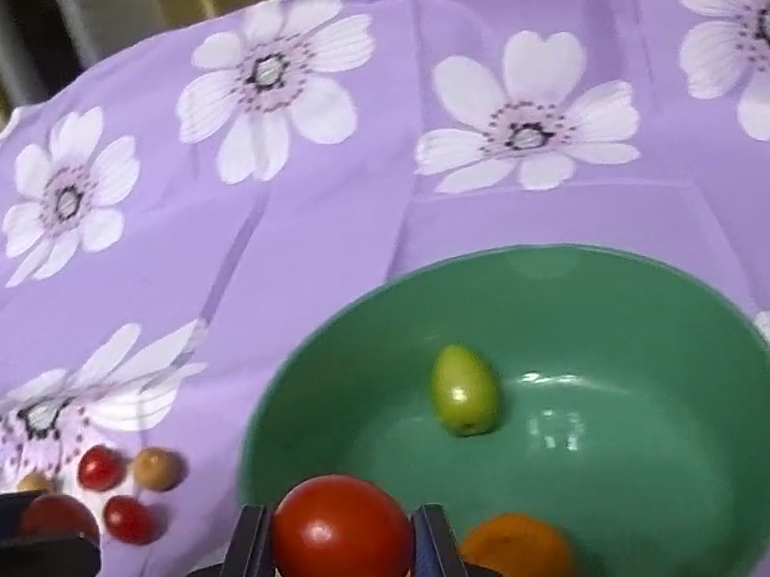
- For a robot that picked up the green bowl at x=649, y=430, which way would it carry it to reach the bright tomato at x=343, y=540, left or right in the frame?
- left
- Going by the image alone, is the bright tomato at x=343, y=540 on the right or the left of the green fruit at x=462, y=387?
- left
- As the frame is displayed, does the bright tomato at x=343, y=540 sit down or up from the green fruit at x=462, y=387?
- down
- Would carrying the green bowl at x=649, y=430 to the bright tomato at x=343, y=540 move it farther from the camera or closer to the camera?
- closer
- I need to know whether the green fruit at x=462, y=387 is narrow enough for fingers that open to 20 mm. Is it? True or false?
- false
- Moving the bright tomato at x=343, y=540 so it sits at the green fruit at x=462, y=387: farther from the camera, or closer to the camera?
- farther
